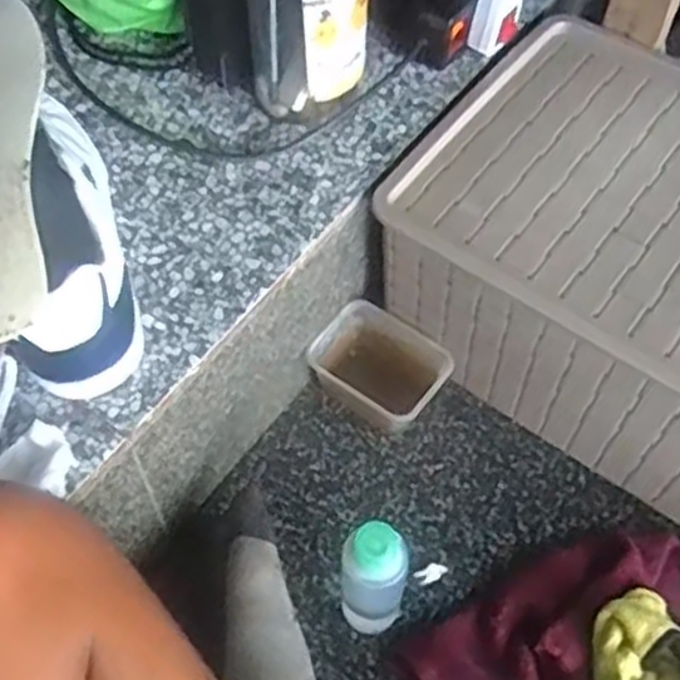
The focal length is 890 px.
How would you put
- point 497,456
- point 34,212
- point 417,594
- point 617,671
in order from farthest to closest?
point 497,456, point 417,594, point 617,671, point 34,212

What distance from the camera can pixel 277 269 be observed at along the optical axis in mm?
635

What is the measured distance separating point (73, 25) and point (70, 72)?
0.053 meters

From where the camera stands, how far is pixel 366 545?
573 mm

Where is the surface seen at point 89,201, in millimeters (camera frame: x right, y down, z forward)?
(-169, -94, 595)

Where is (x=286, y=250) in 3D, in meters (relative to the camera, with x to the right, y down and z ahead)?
(-0.039, -0.065, 0.642)

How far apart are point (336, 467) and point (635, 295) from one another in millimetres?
271

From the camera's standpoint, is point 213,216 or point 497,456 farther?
point 497,456

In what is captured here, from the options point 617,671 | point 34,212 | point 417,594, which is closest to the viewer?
point 34,212

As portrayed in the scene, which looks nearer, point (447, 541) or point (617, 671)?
point (617, 671)

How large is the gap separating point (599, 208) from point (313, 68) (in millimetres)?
237

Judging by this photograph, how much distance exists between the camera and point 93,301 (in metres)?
0.520

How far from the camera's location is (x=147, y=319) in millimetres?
611

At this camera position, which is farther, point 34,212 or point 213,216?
point 213,216

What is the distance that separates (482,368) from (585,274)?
0.128 m

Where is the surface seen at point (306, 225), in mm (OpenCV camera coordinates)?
(-25, -84, 657)

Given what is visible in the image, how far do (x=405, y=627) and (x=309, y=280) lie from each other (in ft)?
0.886

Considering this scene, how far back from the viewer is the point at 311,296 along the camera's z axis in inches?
27.32

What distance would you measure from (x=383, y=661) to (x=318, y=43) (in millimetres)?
453

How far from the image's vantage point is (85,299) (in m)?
0.515

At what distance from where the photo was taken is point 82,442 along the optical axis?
1.832 ft

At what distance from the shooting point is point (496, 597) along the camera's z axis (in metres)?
0.672

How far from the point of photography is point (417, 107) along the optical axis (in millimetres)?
726
